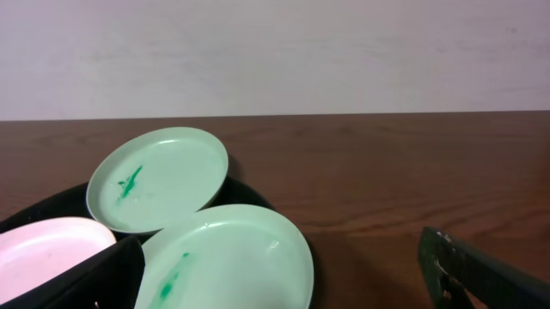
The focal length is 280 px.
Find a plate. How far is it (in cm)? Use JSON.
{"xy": [157, 179], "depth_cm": 38.3}
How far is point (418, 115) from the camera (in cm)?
57.9
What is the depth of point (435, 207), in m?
0.34
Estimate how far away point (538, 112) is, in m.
0.56
